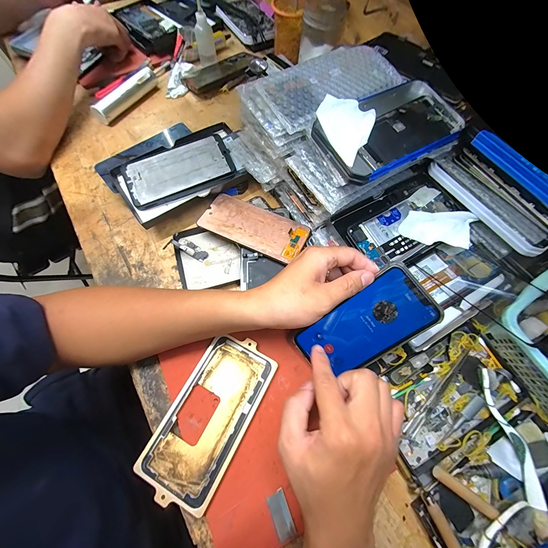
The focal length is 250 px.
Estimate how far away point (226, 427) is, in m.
0.27
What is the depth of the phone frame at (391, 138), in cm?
28.6
